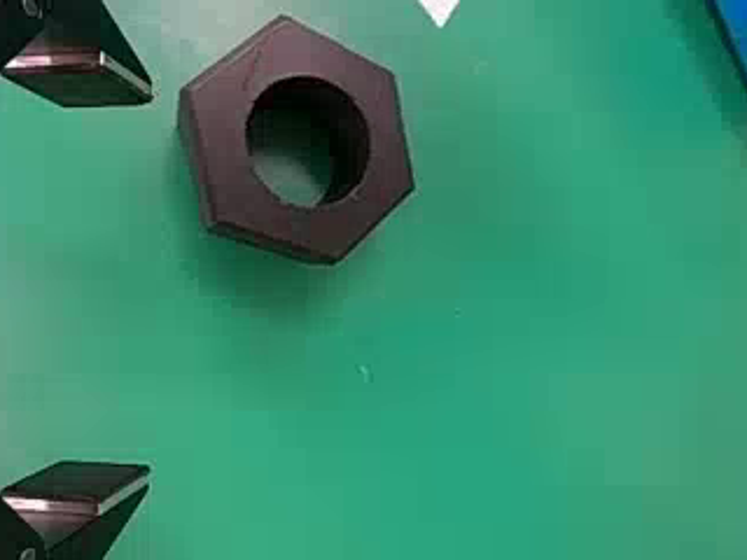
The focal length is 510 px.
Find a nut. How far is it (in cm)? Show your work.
Location: (288, 66)
Edges: (203, 217), (394, 74)
Size in the image = √((394 − 203)² + (217 − 74)²) = 239 px
Real size ≈ 9.9 cm
Depth = focal length × real size ÷ size in the image = 510 × 9.9 ÷ 239 = 21.1 cm
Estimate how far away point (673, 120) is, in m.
0.36
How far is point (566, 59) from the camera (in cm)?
31.5
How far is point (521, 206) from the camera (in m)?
0.31
